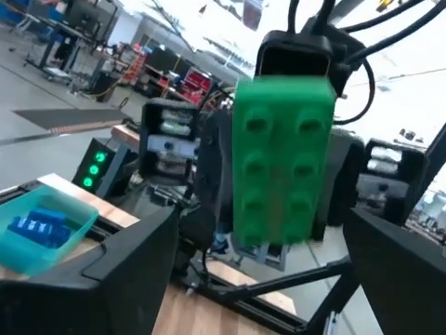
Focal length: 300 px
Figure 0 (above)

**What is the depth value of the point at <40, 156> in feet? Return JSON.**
{"value_ft": 9.3}

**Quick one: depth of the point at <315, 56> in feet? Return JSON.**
{"value_ft": 0.6}

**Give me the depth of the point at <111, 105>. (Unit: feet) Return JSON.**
{"value_ft": 19.4}

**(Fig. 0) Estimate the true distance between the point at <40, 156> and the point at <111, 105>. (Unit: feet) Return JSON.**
{"value_ft": 10.8}

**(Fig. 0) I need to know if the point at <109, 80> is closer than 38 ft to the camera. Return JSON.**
{"value": true}

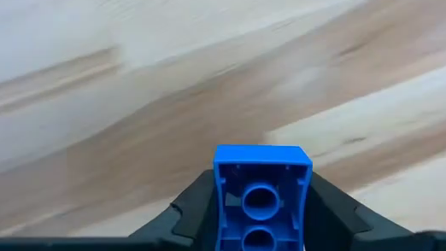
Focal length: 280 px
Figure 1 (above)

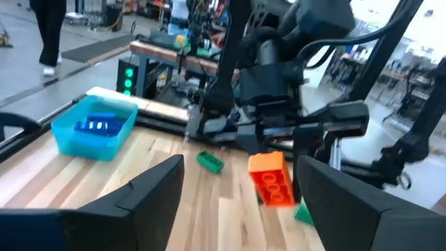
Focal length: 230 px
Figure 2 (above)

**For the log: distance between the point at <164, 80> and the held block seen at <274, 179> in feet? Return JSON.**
{"value_ft": 9.1}

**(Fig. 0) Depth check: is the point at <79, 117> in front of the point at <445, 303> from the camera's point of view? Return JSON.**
{"value": false}

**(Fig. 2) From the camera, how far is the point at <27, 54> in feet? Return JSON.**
{"value_ft": 9.9}

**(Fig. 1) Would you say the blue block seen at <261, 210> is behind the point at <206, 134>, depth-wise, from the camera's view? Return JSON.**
{"value": false}

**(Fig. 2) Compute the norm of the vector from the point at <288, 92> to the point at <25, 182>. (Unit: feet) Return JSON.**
{"value_ft": 1.5}

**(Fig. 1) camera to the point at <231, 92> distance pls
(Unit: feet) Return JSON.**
{"value_ft": 0.4}

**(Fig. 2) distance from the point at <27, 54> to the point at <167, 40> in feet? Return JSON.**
{"value_ft": 8.4}

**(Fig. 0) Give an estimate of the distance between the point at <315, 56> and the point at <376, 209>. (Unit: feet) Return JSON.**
{"value_ft": 0.4}

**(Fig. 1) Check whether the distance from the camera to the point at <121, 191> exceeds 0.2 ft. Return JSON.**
{"value": true}

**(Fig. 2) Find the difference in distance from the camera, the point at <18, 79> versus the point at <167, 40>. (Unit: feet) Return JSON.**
{"value_ft": 2.2}

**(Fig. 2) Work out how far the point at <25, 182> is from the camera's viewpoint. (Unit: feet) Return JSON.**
{"value_ft": 1.3}

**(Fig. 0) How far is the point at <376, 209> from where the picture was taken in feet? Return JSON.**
{"value_ft": 0.6}

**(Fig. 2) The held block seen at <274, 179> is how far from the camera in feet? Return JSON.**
{"value_ft": 0.7}

